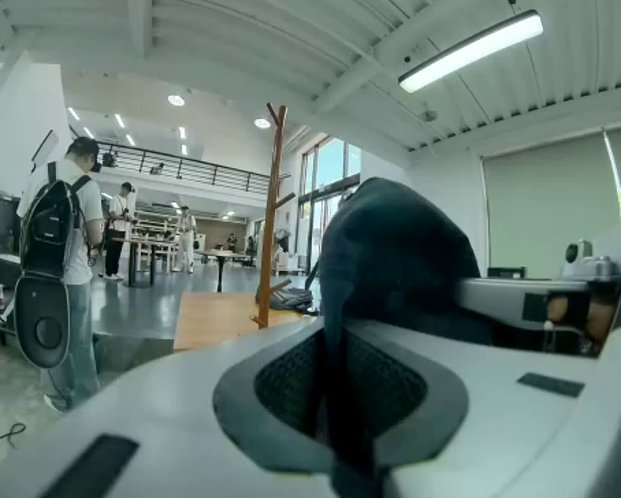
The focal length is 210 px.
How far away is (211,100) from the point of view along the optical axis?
4.920m

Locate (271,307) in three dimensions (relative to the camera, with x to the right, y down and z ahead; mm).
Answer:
(-275, 413, 1463)

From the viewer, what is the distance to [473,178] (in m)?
2.243

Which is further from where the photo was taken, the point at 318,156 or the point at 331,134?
the point at 318,156

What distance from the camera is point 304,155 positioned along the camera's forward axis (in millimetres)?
6192

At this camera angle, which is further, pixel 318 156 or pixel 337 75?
pixel 318 156

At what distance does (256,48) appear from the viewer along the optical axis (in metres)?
1.327

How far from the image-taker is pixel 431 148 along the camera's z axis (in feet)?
8.579

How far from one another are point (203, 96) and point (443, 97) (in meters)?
6.260

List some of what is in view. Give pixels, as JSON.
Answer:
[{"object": "cloth", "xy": [398, 246]}]

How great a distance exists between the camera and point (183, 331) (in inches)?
35.32

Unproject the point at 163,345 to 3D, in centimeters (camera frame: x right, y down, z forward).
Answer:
(-124.0, 84.8, 153.9)

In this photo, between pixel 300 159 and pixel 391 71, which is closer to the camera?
pixel 391 71

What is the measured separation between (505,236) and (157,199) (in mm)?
7974

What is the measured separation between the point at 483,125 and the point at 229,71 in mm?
3222

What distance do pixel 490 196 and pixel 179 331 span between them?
3488 millimetres

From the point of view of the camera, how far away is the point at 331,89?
1.730 m

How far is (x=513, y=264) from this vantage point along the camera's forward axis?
6.507 ft
